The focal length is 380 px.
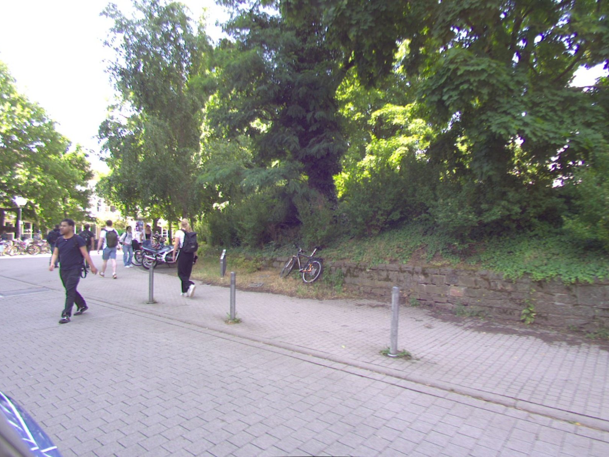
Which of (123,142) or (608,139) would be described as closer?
(608,139)

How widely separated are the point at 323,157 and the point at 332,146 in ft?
2.26

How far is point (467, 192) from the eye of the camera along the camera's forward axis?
6.99m

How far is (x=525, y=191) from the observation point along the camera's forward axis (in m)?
6.68

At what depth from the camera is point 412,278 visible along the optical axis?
24.6ft

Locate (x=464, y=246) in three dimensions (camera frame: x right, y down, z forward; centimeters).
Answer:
(311, 35, 728)

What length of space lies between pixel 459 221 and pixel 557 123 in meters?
2.11

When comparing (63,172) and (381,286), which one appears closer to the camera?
(381,286)

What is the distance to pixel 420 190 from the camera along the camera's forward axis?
928 centimetres

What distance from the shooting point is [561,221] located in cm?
672

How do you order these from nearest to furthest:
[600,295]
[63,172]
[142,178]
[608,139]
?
[600,295] < [608,139] < [142,178] < [63,172]

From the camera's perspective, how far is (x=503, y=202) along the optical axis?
6.46 meters

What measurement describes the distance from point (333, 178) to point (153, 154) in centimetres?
794

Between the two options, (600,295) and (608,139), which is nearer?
(600,295)

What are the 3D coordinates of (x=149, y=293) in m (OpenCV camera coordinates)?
(-3.86, 1.57, 9.62)

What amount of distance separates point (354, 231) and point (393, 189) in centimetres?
184

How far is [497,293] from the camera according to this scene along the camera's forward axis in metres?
6.16

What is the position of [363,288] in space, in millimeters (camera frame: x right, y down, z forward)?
(1316, 1301, 8449)

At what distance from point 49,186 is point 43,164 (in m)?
2.98

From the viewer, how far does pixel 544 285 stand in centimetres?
563

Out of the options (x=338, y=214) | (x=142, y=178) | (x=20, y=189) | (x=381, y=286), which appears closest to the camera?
(x=381, y=286)

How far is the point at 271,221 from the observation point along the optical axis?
13.0m

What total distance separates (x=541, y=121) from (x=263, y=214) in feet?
30.7
